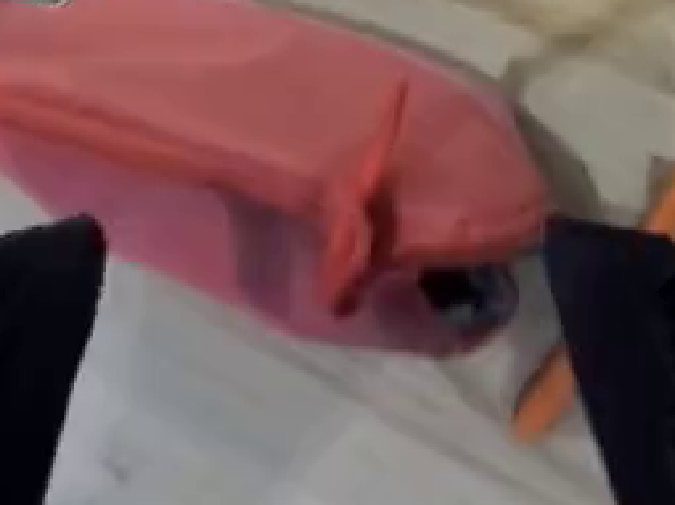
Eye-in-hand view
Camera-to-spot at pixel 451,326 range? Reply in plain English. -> The camera is 26.8 cm from the spot at pixel 451,326.
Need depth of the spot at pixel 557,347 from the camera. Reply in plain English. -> I'd say 30.5 cm.
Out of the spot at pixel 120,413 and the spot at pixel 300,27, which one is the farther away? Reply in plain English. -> The spot at pixel 120,413, by depth.
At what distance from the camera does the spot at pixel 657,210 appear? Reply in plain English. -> Approximately 28.4 cm.
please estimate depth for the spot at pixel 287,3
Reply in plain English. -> Around 31.6 cm.
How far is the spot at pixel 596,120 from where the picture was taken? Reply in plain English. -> Approximately 28.9 cm.
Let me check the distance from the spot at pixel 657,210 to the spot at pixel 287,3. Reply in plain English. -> It comes to 13.4 cm.
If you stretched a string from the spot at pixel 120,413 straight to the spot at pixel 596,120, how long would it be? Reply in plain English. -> 20.6 cm or so.
